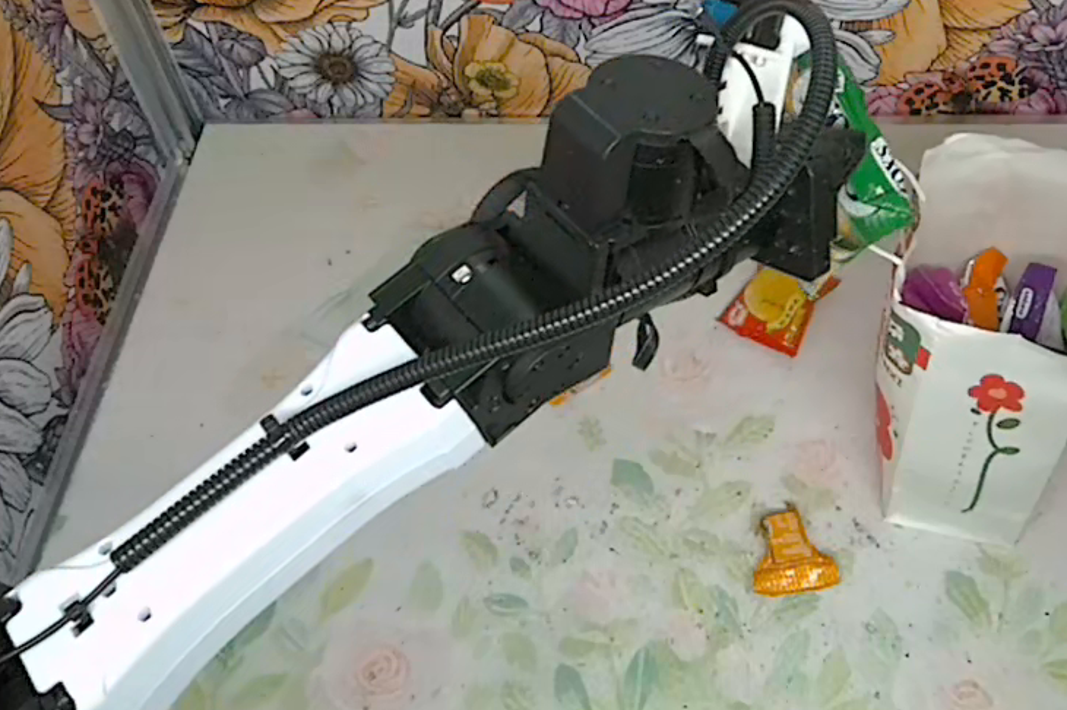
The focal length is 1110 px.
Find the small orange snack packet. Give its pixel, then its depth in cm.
(791, 566), 89.9 cm
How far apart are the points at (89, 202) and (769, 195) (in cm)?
90.1
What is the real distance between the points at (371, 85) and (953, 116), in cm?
66.1
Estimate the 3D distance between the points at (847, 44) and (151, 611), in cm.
93.8
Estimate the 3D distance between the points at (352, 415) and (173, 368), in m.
0.683
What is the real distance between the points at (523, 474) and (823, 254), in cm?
48.9
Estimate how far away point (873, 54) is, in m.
1.205
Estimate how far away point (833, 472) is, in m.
0.971
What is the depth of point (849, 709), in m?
0.847
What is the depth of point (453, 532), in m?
0.928
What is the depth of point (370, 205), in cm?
115.4
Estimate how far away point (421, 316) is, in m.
0.471
